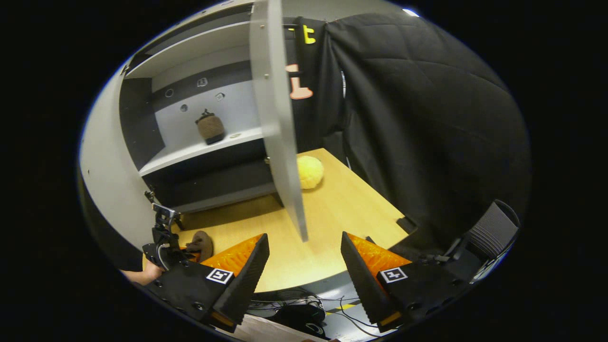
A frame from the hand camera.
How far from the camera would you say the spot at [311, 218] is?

0.512 m

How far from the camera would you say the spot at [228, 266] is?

0.077 m

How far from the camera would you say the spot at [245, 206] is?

0.587 m

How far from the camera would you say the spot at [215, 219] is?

0.519 m

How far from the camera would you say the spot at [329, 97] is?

0.939 m

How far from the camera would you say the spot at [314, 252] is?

0.394 m

